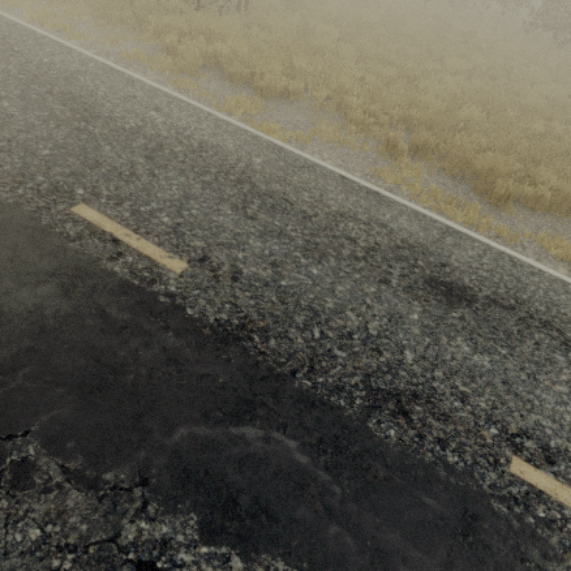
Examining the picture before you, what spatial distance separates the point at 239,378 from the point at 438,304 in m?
2.56

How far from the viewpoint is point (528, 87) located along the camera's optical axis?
12.7m

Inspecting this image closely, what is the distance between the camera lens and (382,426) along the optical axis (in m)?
3.40

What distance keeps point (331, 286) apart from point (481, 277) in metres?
2.18

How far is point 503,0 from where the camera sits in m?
21.8

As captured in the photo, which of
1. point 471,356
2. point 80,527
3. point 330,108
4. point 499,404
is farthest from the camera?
point 330,108

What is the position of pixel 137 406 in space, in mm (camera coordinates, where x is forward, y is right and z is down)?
(3120, -1134, 932)

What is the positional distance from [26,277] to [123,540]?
2.54 meters

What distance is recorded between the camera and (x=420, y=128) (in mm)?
8902

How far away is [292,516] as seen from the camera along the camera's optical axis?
108 inches

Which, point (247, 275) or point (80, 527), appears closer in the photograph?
point (80, 527)

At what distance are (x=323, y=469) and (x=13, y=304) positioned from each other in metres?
2.95

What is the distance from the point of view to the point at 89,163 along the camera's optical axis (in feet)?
17.6

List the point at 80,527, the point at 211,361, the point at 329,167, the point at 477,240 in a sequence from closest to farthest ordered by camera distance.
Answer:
the point at 80,527, the point at 211,361, the point at 477,240, the point at 329,167

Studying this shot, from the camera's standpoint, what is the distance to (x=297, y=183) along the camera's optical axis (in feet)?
20.4

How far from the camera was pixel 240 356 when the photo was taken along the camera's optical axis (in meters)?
3.64

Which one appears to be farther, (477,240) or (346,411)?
(477,240)

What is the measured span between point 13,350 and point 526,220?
7.68 metres

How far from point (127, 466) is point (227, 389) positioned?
942 mm

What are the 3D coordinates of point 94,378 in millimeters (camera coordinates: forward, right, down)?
(3219, -1503, 742)

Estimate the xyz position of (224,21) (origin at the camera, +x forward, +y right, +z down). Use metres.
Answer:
(11.71, -1.61, -6.93)

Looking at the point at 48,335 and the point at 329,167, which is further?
the point at 329,167

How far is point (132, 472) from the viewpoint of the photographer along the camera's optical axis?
9.08ft
